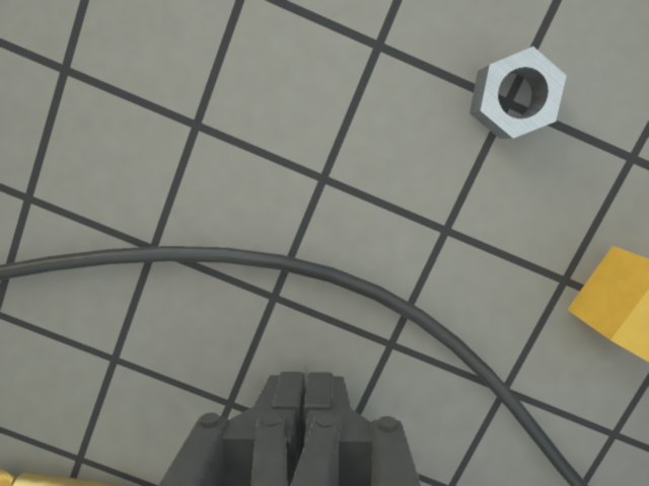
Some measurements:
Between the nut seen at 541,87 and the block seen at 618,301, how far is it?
around 0.059 meters
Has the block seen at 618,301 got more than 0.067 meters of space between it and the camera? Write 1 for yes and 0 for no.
1
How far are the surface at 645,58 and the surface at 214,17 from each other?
around 0.115 meters
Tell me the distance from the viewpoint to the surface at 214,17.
around 0.124 meters
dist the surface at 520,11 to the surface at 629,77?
around 0.034 meters
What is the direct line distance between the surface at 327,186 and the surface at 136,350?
around 0.078 meters
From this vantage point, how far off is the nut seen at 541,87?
around 0.120 meters
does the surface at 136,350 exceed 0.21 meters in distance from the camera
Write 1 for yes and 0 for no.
0
